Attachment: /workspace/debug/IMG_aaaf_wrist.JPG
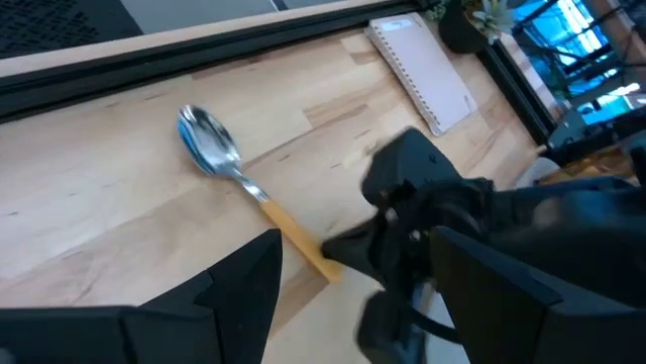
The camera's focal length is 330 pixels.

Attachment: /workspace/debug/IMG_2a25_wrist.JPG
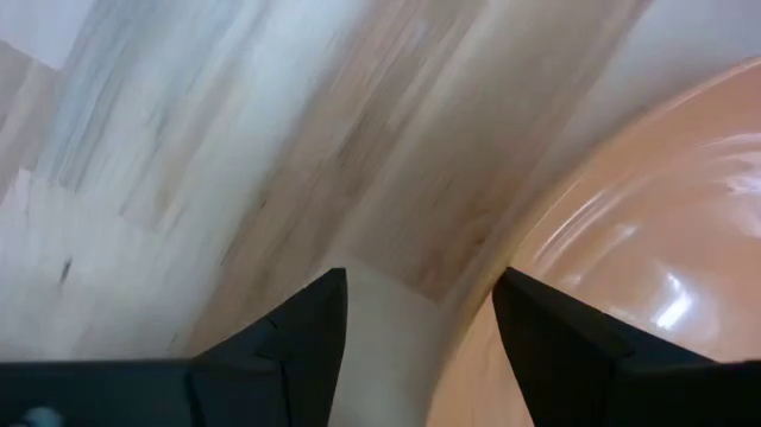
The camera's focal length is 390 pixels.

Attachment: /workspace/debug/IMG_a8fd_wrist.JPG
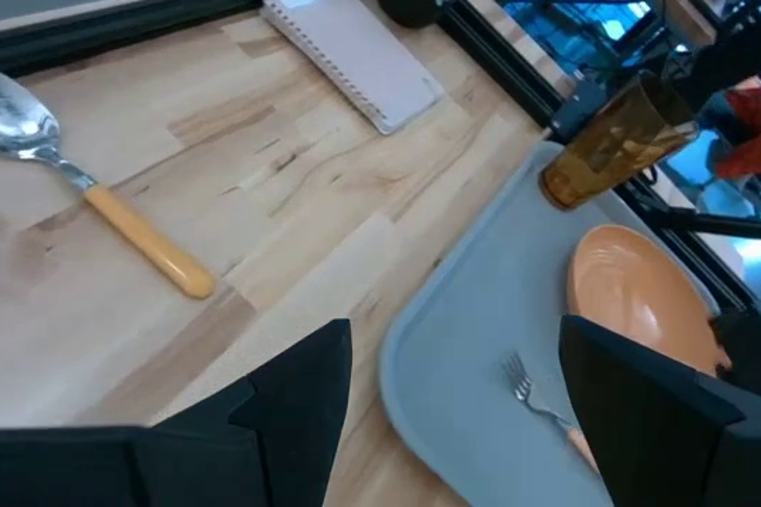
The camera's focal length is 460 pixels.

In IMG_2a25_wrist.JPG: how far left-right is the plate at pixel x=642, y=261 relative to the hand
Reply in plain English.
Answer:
I need to move sideways to line up with the plate at pixel x=642, y=261, and the move is 84 millimeters right.
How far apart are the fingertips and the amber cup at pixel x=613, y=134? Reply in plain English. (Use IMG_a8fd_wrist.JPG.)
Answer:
The gap between the jaw tips and the amber cup at pixel x=613, y=134 is about 448 millimeters.
